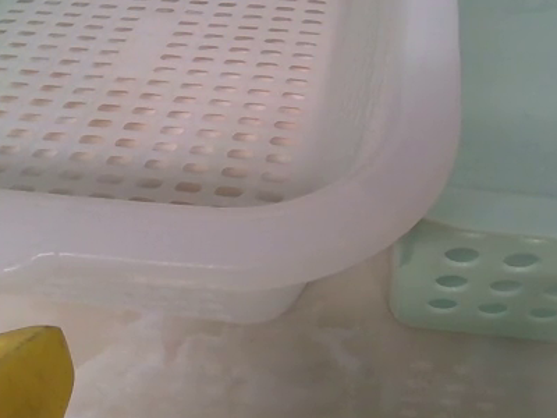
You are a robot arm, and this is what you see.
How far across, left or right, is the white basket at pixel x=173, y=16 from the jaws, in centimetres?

9.0 left

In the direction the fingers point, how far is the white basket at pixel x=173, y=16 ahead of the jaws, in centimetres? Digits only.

23.0

